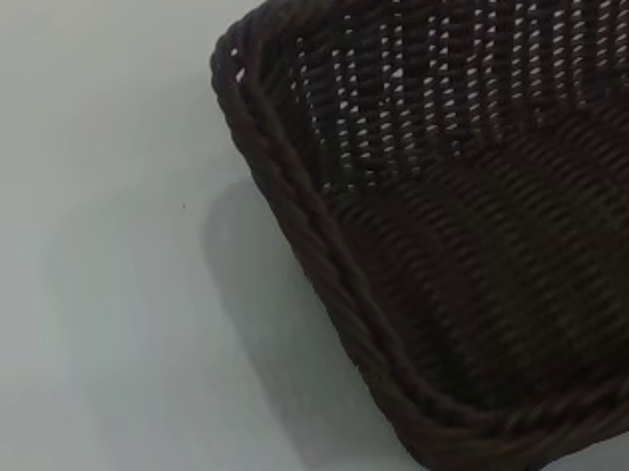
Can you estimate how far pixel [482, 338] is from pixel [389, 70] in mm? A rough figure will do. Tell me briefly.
Straight-line distance, pixel [389, 70] to pixel [482, 338]: 114 millimeters.

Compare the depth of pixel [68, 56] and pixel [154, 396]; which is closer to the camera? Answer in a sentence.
Between pixel [68, 56] and pixel [154, 396], the lens is nearest to pixel [154, 396].

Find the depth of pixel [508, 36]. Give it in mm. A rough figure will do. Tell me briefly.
The depth at pixel [508, 36] is 512 millimeters.

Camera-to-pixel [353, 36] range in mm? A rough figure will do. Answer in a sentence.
Seen from the camera, pixel [353, 36] lies at a depth of 478 millimeters.

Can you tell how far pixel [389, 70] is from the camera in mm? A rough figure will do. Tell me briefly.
From the lens, pixel [389, 70] is about 496 millimeters away.

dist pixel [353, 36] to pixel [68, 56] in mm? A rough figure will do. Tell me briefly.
Pixel [353, 36] and pixel [68, 56] are 180 millimeters apart.

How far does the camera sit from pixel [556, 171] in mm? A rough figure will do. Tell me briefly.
Along the camera's viewing axis, pixel [556, 171] is 531 millimeters out.

